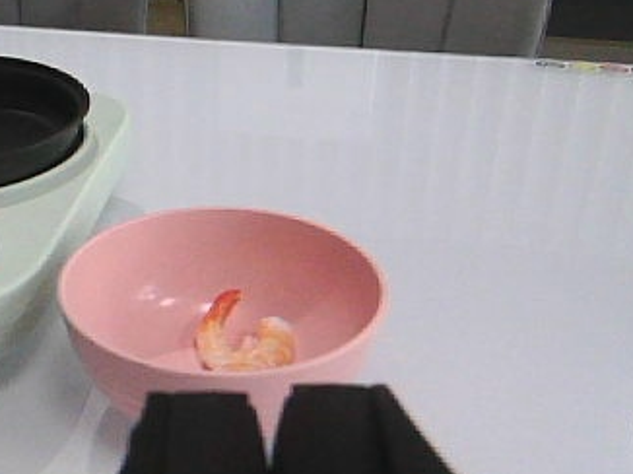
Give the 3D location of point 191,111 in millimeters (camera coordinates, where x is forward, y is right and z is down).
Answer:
(718, -95, -95)

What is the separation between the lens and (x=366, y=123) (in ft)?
2.371

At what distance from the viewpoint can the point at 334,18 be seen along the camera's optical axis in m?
1.329

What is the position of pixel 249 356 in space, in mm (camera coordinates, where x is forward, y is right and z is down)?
(410, -29, 51)

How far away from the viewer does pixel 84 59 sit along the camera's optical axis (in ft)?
2.661

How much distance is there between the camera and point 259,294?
44.1 cm

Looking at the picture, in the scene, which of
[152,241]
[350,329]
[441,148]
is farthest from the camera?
[441,148]

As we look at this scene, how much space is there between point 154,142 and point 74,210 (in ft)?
0.754

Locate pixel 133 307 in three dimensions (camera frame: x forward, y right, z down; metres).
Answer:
(0.415, -0.080, 0.031)

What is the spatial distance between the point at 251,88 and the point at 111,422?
1.405 feet

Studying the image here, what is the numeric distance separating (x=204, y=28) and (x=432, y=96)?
1.796 ft

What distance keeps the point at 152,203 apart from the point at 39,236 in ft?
0.561

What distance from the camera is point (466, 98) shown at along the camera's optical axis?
786 mm

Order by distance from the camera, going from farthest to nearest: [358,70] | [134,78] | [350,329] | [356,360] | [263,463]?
1. [358,70]
2. [134,78]
3. [350,329]
4. [356,360]
5. [263,463]

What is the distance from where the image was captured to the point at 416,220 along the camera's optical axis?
0.582 metres

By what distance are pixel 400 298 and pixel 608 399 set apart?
0.112 metres

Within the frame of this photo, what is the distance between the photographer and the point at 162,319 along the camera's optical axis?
0.424 m

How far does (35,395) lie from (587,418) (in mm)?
236

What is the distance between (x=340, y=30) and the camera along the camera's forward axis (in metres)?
1.335

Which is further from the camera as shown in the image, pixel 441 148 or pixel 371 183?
pixel 441 148

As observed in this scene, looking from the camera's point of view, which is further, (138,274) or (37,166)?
(37,166)

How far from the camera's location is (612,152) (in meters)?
0.699

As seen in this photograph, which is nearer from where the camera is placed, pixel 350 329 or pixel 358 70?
pixel 350 329
